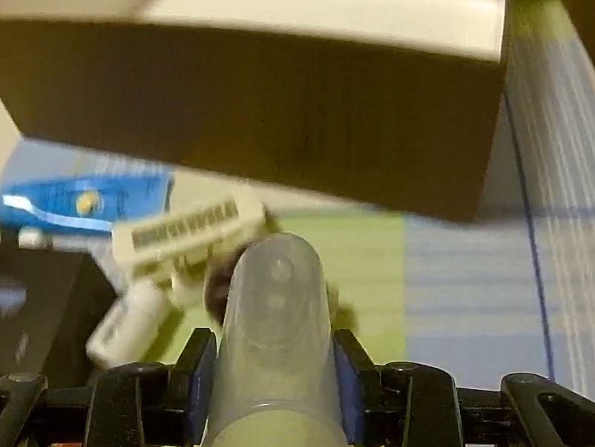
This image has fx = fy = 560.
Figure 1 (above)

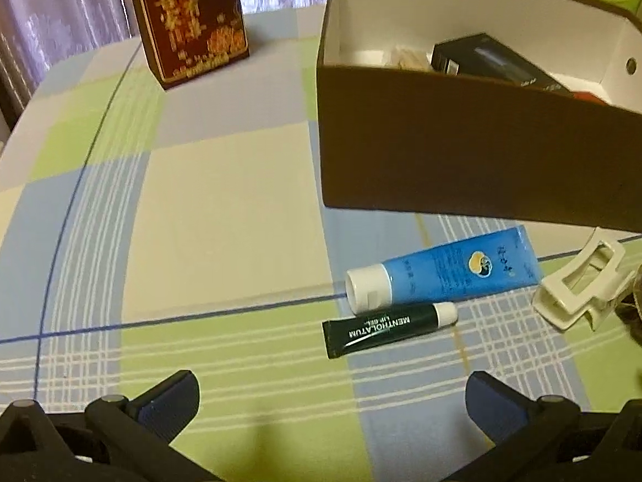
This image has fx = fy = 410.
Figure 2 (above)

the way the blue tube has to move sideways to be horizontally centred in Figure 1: right.
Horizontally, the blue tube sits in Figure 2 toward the right.
